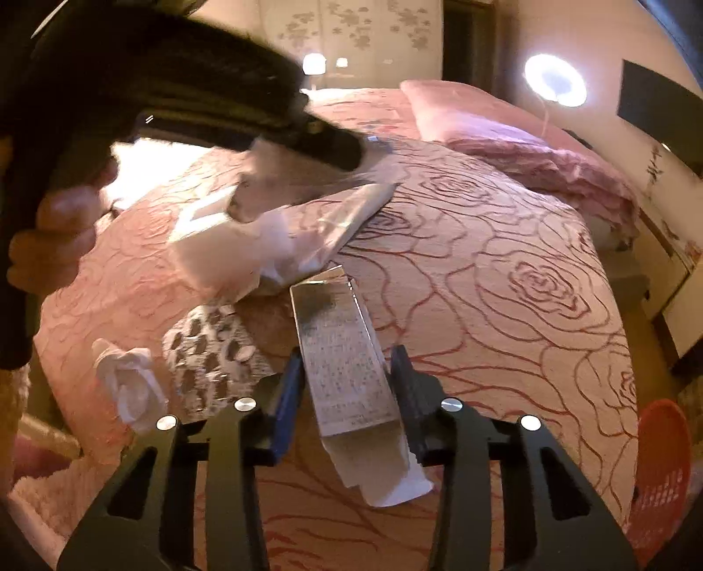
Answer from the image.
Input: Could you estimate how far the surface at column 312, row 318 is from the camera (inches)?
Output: 4.8 inches.
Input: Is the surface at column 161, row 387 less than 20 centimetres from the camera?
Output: Yes
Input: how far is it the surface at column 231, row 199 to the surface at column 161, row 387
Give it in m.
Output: 0.120 metres
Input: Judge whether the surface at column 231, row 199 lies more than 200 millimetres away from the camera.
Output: No
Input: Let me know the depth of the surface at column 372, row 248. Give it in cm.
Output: 20.3 centimetres or so.
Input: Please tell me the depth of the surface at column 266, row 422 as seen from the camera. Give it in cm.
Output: It's roughly 7.1 centimetres from the lens.
